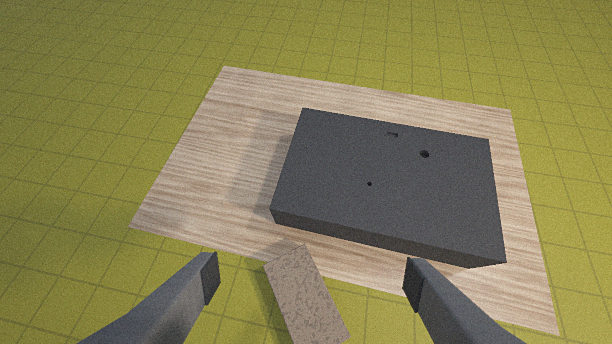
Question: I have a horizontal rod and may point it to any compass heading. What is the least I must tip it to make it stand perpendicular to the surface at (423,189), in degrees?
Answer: 90

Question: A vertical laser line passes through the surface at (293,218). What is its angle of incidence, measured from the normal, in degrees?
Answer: 89

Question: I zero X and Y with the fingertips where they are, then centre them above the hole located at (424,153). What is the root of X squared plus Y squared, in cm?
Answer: 18

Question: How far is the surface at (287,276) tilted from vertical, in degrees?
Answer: 90

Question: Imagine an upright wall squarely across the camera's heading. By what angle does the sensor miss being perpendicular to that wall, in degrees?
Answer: 29

